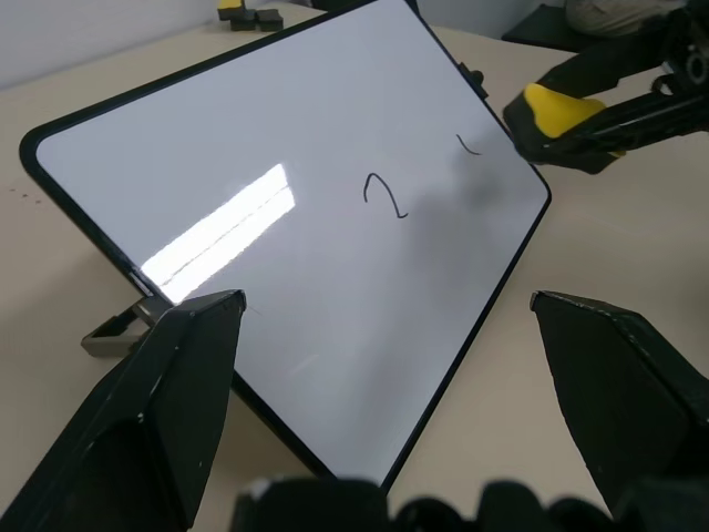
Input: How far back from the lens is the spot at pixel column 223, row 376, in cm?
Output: 8.7 centimetres
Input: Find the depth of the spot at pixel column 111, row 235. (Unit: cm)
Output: 14.4 centimetres
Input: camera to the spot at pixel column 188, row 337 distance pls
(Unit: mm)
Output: 70 millimetres
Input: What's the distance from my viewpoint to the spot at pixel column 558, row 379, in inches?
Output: 3.6 inches
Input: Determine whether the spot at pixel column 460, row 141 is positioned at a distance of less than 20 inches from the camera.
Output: yes
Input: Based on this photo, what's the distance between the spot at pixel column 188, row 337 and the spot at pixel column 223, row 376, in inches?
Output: 0.8 inches
